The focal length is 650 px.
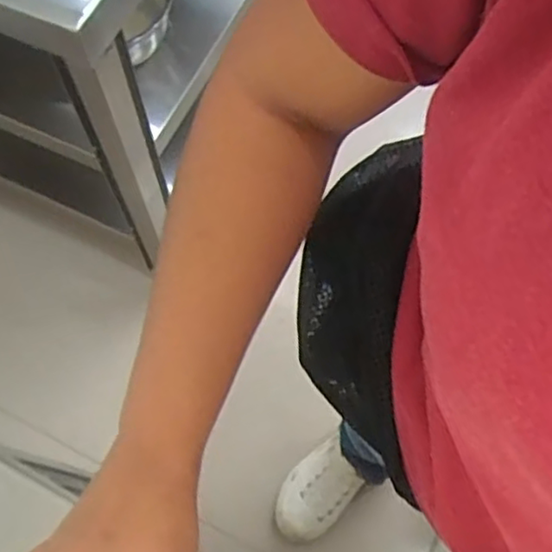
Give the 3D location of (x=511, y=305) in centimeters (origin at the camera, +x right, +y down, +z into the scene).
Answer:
(6.1, 0.7, 17.3)

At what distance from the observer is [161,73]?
3.194 ft

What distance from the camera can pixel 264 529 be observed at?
1.14m

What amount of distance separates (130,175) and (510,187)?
76.0cm

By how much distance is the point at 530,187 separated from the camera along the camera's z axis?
0.17 meters

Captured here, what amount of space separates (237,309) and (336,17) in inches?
6.40

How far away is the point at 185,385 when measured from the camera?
342mm

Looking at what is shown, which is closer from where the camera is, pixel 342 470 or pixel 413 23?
pixel 413 23

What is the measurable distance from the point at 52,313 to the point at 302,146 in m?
1.12

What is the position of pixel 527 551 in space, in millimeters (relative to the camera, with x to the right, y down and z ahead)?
(86, 93, 246)

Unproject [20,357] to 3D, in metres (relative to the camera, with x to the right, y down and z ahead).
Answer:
(-0.518, 0.160, 1.319)

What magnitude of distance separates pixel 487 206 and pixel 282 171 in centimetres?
14.6

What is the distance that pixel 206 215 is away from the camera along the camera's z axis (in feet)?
1.04

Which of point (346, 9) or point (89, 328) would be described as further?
point (89, 328)

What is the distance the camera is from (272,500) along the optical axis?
115.6 centimetres

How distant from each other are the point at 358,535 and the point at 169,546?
0.92m

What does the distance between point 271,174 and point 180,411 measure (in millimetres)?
130

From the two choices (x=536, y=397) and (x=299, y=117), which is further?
(x=299, y=117)

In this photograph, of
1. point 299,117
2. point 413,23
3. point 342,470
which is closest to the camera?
point 413,23

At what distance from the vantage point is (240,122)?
0.31 m

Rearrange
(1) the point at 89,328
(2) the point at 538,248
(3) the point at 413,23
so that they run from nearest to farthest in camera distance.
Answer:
(2) the point at 538,248 < (3) the point at 413,23 < (1) the point at 89,328

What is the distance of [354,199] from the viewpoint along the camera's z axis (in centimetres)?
37.4

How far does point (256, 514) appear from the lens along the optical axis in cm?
114.0
